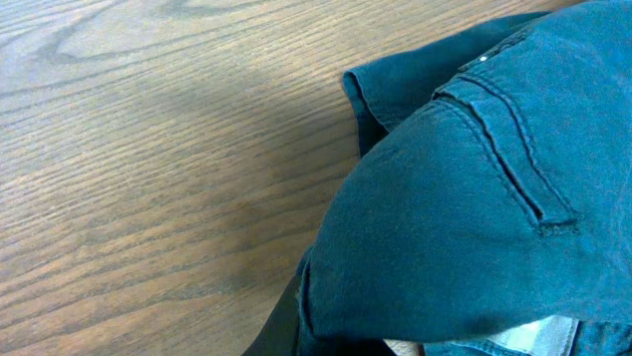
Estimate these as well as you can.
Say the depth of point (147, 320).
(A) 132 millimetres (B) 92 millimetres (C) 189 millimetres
(C)
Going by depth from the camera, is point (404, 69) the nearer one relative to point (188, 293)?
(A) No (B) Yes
(A)
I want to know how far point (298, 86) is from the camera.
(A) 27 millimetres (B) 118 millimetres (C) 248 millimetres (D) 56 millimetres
(C)
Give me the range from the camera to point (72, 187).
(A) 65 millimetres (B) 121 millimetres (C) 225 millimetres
(C)
